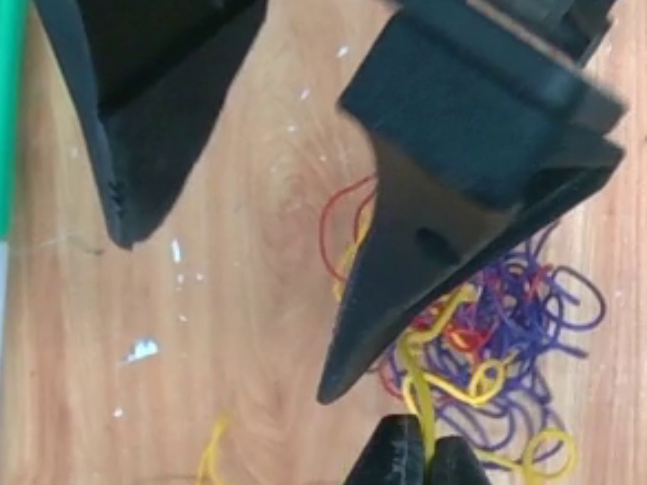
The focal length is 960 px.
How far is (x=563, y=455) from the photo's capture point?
1.210 ft

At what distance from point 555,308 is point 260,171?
0.410 ft

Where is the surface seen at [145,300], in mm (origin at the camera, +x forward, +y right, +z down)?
(389, -69, 24)

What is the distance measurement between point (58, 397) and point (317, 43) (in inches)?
6.90

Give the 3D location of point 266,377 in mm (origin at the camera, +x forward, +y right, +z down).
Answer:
(384, -21, 54)

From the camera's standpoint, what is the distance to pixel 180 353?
0.388 m

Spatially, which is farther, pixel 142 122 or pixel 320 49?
pixel 320 49

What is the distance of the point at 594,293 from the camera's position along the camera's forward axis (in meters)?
0.362

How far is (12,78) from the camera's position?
357 mm

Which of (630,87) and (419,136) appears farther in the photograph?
(630,87)

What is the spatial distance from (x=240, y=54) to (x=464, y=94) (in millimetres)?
119

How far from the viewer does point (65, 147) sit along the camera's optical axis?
38.8cm

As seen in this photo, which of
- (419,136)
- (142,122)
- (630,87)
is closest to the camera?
(419,136)

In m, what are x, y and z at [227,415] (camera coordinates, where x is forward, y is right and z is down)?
(0.387, -0.038, 0.070)

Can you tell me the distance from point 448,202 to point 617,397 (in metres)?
0.264

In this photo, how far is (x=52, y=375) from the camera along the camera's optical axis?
15.62 inches

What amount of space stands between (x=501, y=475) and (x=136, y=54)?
255 mm

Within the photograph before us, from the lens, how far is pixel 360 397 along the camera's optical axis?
379 millimetres

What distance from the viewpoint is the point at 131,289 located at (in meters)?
0.389

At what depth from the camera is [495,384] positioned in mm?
369

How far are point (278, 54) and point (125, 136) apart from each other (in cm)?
19.2

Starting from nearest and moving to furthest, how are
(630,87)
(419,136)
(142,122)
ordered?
(419,136)
(142,122)
(630,87)
